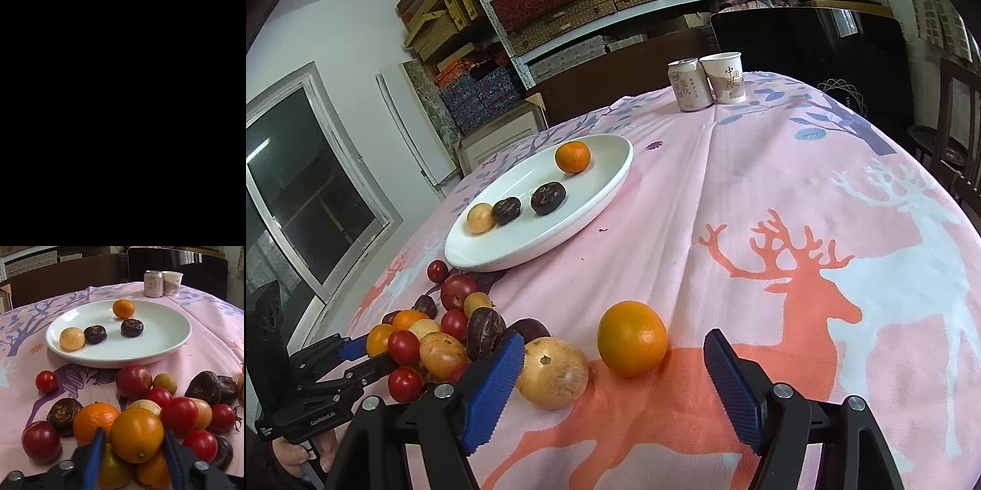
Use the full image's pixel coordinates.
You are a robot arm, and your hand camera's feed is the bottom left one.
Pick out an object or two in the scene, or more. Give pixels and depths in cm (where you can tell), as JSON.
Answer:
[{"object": "top orange fruit", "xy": [137, 434], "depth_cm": 9.6}, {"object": "drink can", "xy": [152, 284], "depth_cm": 52.5}, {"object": "white plate", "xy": [164, 343]}, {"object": "mandarin", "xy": [123, 308], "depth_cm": 35.5}, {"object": "paper cup", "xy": [172, 283], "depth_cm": 53.0}]

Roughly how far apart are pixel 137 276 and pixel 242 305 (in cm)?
103.9

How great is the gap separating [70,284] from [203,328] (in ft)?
3.57

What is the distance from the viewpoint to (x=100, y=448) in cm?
9.8

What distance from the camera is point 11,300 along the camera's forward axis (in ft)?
3.37

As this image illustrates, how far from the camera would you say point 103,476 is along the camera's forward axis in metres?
0.11

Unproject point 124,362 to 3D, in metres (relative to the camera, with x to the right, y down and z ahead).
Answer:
(0.003, -0.006, 0.214)

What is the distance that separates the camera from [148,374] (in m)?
0.20

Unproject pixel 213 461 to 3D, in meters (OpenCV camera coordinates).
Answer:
(0.072, 0.073, 0.111)

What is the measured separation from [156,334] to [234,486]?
0.29m

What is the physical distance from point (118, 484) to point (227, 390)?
0.517ft

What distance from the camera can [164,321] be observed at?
345mm

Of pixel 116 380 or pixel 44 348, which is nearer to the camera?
pixel 116 380

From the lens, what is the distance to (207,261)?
1195 millimetres

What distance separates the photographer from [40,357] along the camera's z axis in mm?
292

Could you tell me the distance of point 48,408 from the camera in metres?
0.20

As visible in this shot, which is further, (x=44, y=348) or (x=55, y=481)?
(x=44, y=348)

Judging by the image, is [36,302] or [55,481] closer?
[55,481]
